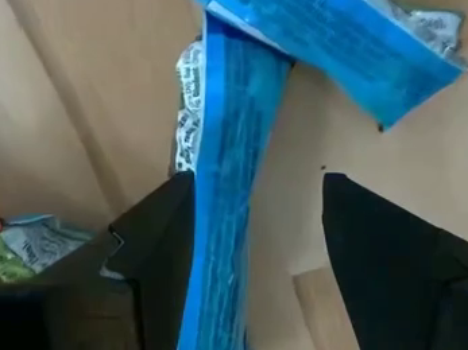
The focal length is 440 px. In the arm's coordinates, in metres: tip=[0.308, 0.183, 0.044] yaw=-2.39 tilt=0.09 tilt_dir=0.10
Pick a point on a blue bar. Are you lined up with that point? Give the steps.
Blue bar: at (225, 178)
Where the gripper would land: (259, 168)
Error right in the picture ≈ -0.009 m
Error up in the picture ≈ -0.001 m
Picture right, in the arm's axes = (cos(yaw), sin(yaw)) = (cos(-2.39), sin(-2.39)) = (-0.731, -0.683)
Picture up, in the arm's axes = (-sin(yaw), cos(yaw)) = (0.683, -0.731)
Move = error right * picture right + error up * picture up = -0.009 * (-0.731, -0.683) + (-0.001) * (0.683, -0.731) = (0.006, 0.007) m
Target = tip + move = (0.308, 0.183) + (0.006, 0.007) = (0.314, 0.190) m
Distance to move = sqrt(0.006^2 + 0.007^2) = 0.009 m
Lined up (within 0.02 m)? 0.009 < 0.02, so yes
